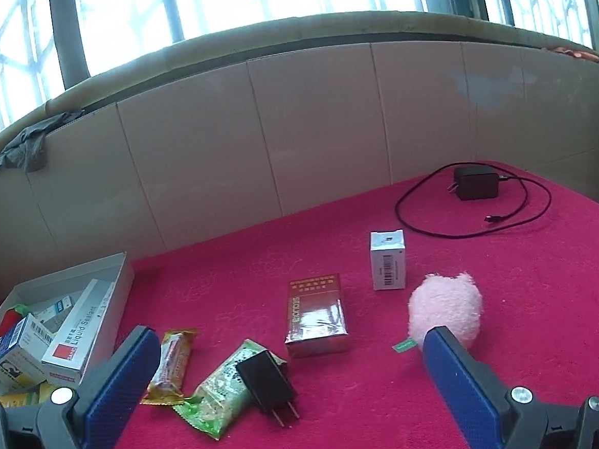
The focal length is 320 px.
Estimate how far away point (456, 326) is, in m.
0.196
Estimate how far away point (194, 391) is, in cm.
24.0
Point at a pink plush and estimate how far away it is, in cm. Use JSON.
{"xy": [446, 311], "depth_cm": 20.7}
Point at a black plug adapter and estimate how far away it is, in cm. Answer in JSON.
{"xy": [267, 383], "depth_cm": 21.0}
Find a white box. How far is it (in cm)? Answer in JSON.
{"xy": [387, 260], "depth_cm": 28.7}
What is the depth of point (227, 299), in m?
0.349
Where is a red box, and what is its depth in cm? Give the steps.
Position in the image: (315, 314)
Edges: (287, 320), (343, 312)
Span in pixels = sqrt((343 - 287)**2 + (320 - 312)**2) = 57 px
Physical span ~ 4.9 cm
Depth = focal length * physical span / span in pixels = 320 * 4.9 / 57 = 27.5 cm
